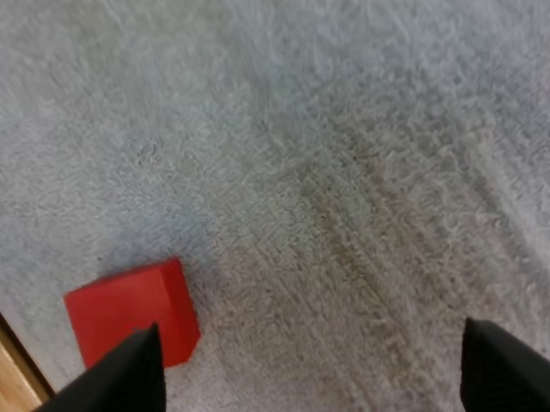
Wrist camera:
farther object (the red cube at (x=133, y=313) | the spot at (x=398, y=348)):
The spot at (x=398, y=348).
the spot at (x=91, y=327) or the spot at (x=137, y=92) in front:
The spot at (x=91, y=327).
distance camera to the spot at (x=333, y=108):
0.244 meters.
